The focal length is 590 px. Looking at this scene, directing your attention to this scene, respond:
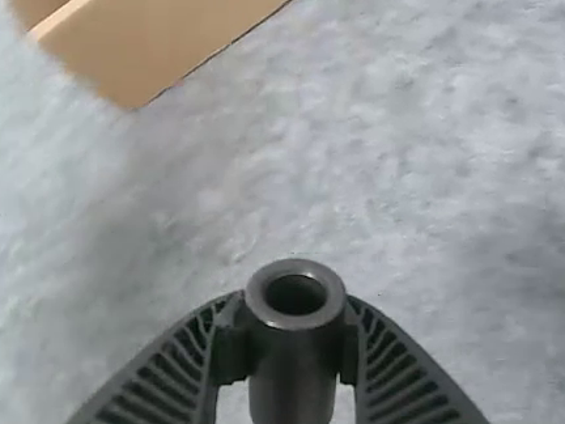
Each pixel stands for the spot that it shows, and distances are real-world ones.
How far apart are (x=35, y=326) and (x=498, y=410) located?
212mm

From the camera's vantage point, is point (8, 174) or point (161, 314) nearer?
point (161, 314)

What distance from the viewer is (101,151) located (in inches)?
12.61

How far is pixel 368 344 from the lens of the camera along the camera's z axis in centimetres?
11.2

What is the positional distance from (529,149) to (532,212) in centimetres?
2.7

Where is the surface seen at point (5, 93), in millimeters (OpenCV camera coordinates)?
(-166, -71, 371)

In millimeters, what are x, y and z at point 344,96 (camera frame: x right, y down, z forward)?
(29, -54, 272)

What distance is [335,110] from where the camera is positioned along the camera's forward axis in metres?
0.271

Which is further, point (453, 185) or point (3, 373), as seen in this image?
point (3, 373)

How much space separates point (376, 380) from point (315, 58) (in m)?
0.214

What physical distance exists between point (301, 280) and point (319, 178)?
0.140 m

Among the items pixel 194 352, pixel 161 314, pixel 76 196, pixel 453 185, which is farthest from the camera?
pixel 76 196

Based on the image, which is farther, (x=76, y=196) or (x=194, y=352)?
(x=76, y=196)

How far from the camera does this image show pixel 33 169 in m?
0.334

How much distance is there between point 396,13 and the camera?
0.279m

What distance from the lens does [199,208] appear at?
280mm

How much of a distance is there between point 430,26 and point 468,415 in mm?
217

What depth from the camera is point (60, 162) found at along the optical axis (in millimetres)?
328

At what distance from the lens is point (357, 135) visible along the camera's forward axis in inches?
10.27

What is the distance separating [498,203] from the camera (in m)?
0.224

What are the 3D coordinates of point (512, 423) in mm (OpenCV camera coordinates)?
(77, 71, 194)

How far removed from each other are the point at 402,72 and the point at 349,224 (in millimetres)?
76

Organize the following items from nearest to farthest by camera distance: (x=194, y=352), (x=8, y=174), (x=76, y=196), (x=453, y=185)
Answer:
1. (x=194, y=352)
2. (x=453, y=185)
3. (x=76, y=196)
4. (x=8, y=174)
